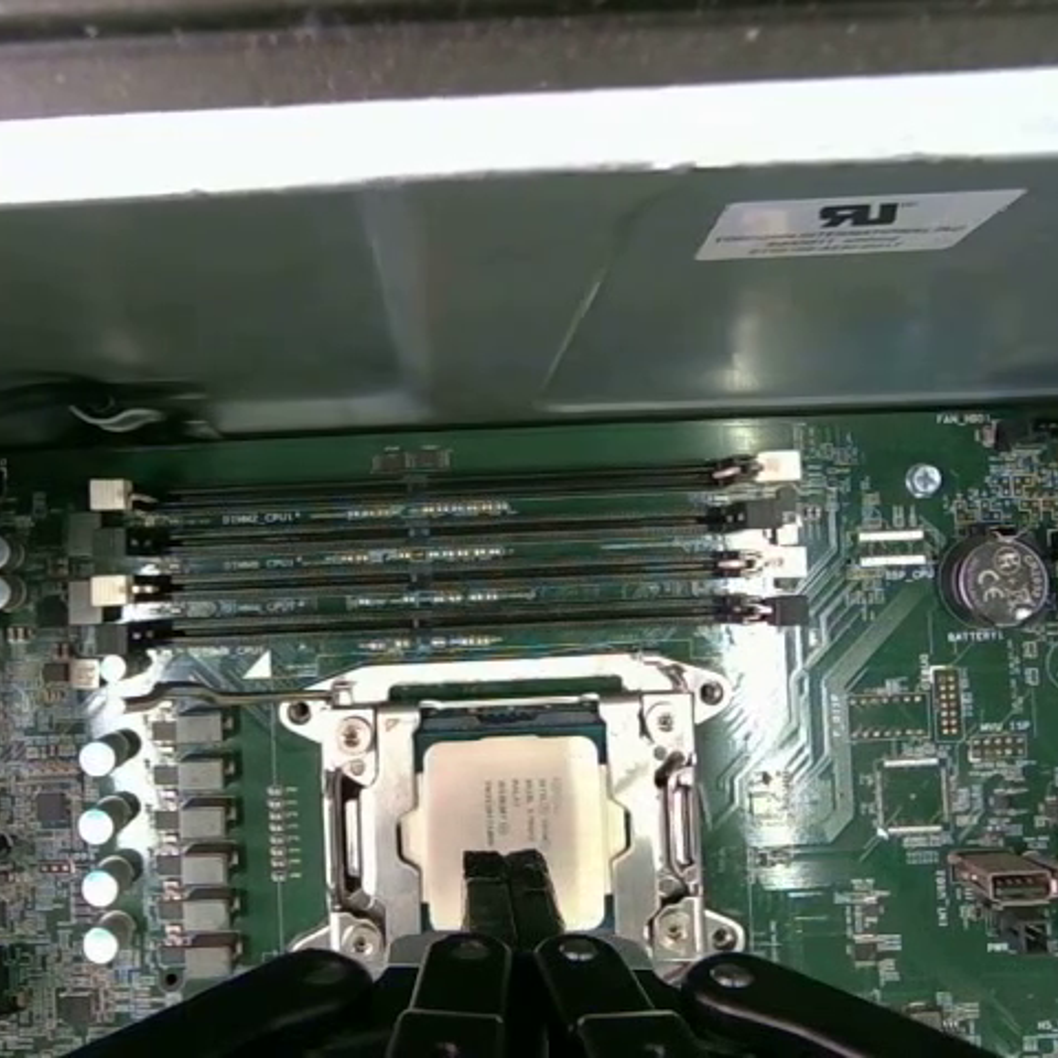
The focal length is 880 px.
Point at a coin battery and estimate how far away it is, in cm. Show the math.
Pixel: (995, 576)
Edges: (937, 576), (1050, 576)
Apparent size = 1050 - 937 = 113 px
True size ~ 2.4 cm
Distance from the camera = focal length * true size / apparent size = 880 * 2.4 / 113 = 18.7 cm
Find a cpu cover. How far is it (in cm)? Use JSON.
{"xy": [360, 796], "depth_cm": 19.3}
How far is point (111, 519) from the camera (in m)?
0.195
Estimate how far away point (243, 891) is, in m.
0.198
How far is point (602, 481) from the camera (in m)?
0.200
